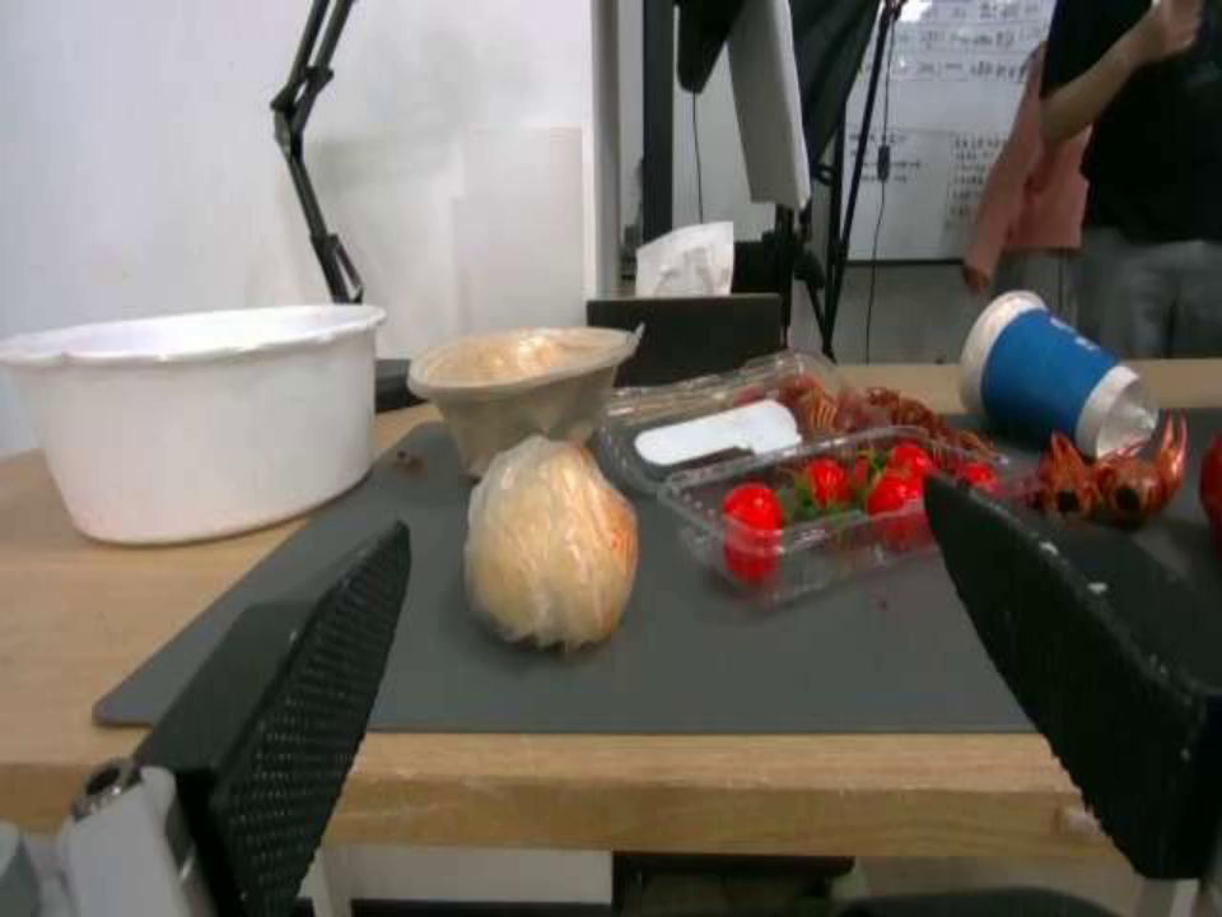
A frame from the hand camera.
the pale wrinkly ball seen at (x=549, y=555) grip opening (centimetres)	7.4
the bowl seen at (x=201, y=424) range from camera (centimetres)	35.1
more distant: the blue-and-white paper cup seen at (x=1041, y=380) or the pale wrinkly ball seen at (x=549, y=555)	blue-and-white paper cup
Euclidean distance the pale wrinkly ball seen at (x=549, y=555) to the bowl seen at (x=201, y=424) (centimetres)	23.6
